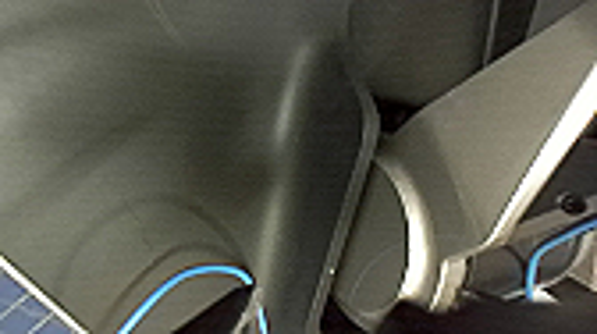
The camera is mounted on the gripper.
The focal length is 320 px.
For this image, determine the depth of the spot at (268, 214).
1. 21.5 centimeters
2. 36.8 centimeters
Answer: 1.
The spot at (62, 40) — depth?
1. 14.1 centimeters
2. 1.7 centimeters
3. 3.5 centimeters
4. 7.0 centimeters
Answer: 1.
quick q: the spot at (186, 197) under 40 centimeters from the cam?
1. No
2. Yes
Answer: 2.
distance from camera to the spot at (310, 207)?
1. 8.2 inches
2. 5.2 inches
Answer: 1.
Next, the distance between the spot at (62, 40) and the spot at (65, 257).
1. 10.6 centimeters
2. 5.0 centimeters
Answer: 1.
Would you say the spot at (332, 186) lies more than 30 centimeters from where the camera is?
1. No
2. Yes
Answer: 1.
